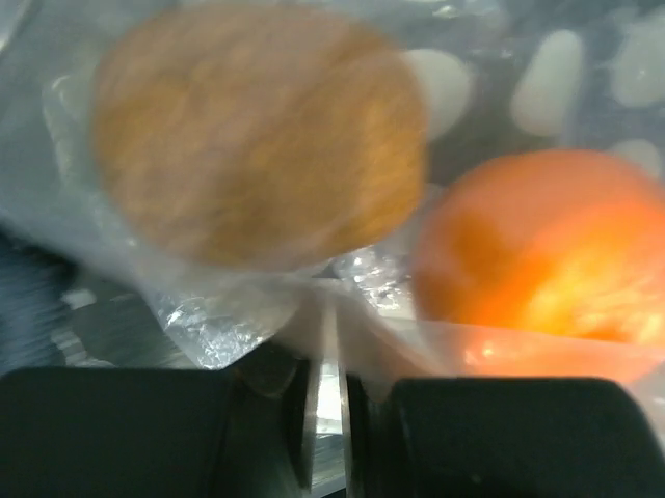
Taking depth into account, point (142, 123) and the orange fruit at pixel (540, 249) are 11.3 cm apart.
The orange fruit at pixel (540, 249) appears at a camera distance of 11.0 cm.
Relative to the camera, point (543, 238) sits at a depth of 11.0 cm.
The vector from point (173, 81) to point (45, 205) has a length of 4.9 cm.
